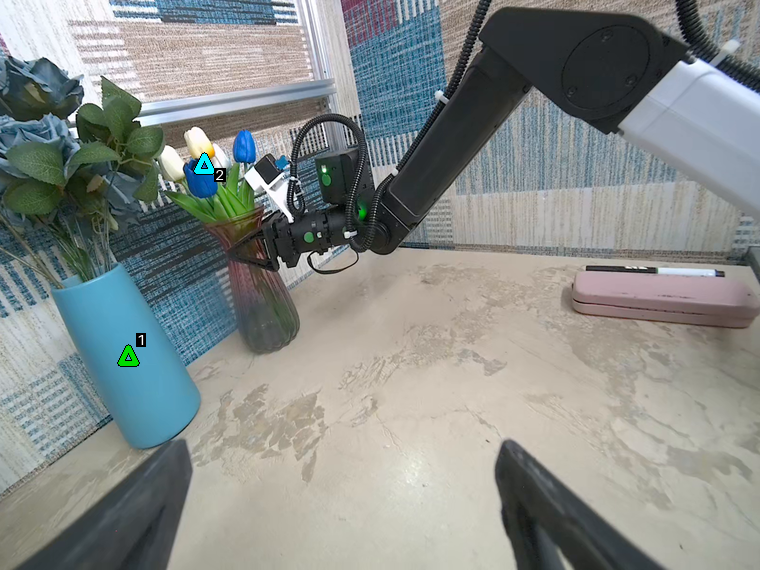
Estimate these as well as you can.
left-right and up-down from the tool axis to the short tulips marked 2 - left: 0.18 metres; up: 0.02 metres
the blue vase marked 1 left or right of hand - left
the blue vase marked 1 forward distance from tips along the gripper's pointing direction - 0.24 metres
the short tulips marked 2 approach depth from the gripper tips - 0.41 metres
